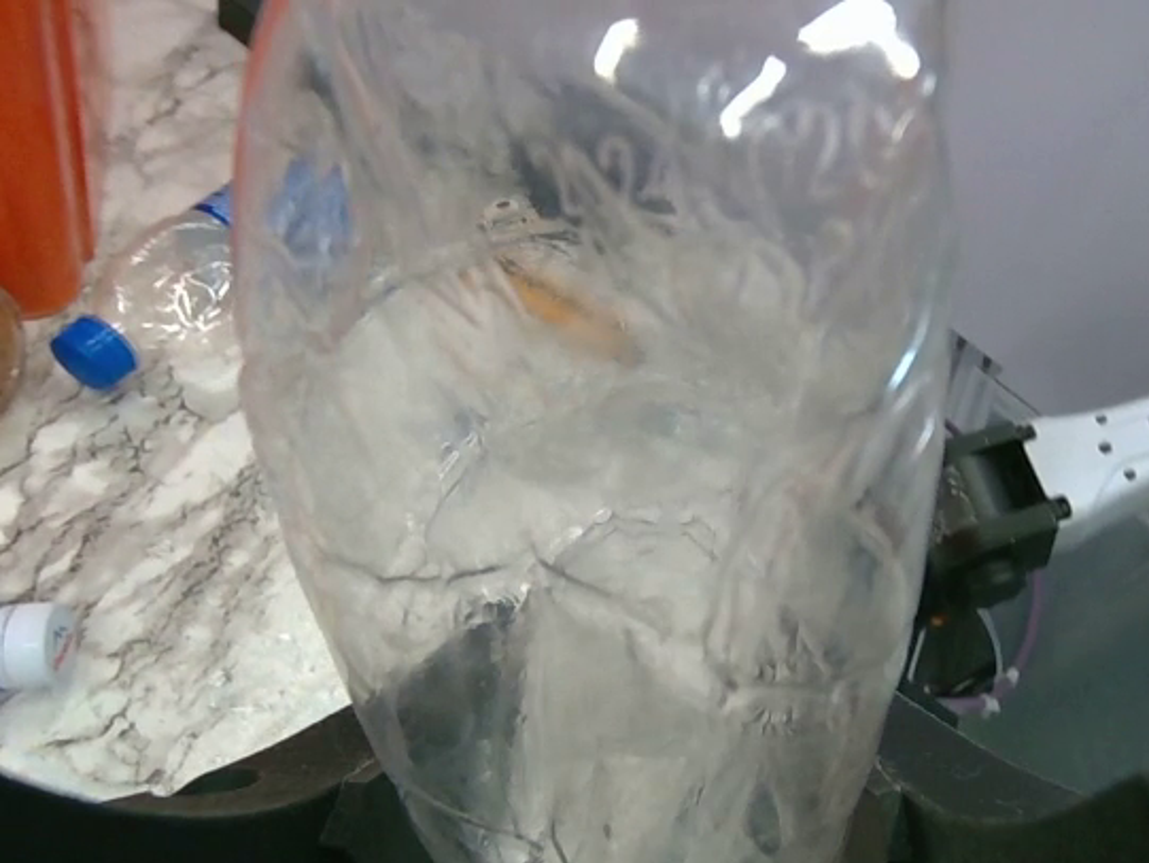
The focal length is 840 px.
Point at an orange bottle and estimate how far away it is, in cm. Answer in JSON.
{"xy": [54, 41], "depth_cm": 31.8}
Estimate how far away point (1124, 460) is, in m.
0.416
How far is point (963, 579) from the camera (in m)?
0.444
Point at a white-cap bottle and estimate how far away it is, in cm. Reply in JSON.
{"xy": [35, 628], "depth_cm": 30.5}
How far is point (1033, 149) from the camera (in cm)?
60.7
